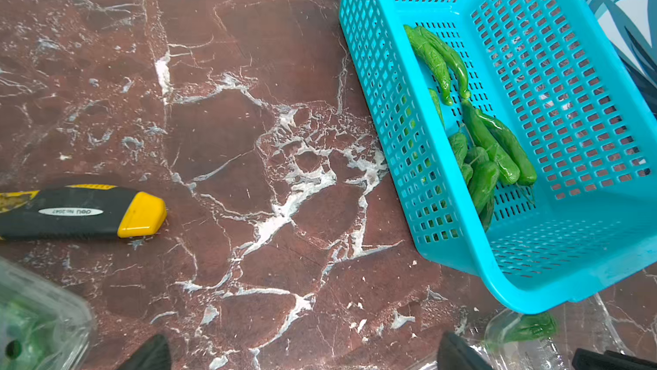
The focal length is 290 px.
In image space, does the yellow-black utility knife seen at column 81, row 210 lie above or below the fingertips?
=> above
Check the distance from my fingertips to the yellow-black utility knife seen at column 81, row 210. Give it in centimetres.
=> 18.9 cm
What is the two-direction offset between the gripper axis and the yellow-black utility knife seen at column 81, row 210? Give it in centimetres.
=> left by 15.3 cm, then down by 2.1 cm
